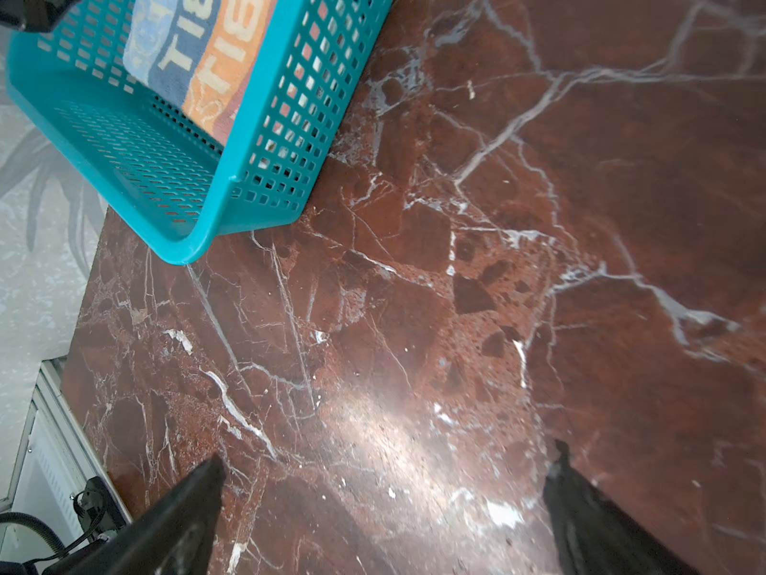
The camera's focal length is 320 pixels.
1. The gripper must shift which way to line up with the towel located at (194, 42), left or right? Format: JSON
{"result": "left"}
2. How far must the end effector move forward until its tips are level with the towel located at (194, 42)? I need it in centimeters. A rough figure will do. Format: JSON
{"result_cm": 29}
